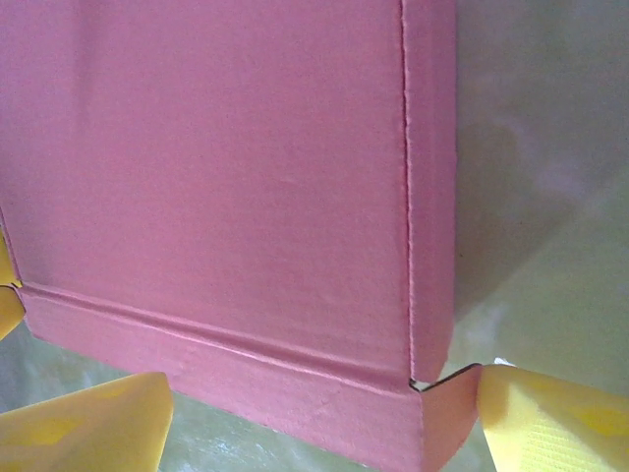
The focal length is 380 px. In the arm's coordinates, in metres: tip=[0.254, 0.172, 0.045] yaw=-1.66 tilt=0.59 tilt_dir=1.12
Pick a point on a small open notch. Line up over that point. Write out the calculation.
Small open notch: pixel (423, 383)
Spot straight below the gripper: (332, 378)
Error right in the picture ~ 0.022 m
Error up in the picture ~ 0.003 m
Picture right, in the arm's axes = (cos(yaw), sin(yaw)) = (cos(-1.66), sin(-1.66)) = (-0.089, -0.996)
Picture up, in the arm's axes = (-sin(yaw), cos(yaw)) = (0.996, -0.089)
Move = error right * picture right + error up * picture up = 0.022 * (-0.089, -0.996) + 0.003 * (0.996, -0.089) = (0.001, -0.022) m
Goal = tip + move = (0.254, 0.172) + (0.001, -0.022) = (0.255, 0.150) m
Length of the move = sqrt(0.001**2 + (-0.022)**2) = 0.022 m
Lined up before the move (within 0.02 m)? 0.022 >= 0.02, so no
